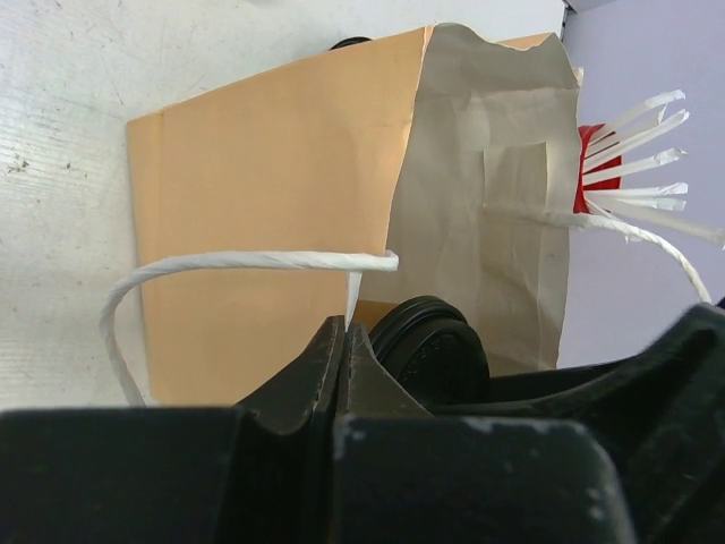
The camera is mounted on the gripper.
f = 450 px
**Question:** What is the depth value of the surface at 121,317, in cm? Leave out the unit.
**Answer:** 32.7

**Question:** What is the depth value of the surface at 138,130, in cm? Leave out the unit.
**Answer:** 29.6

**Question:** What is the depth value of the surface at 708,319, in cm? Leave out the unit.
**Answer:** 8.6

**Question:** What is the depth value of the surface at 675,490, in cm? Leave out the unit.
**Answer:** 8.6

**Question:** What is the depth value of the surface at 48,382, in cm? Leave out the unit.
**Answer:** 30.2

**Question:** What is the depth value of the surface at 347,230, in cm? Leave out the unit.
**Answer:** 15.8

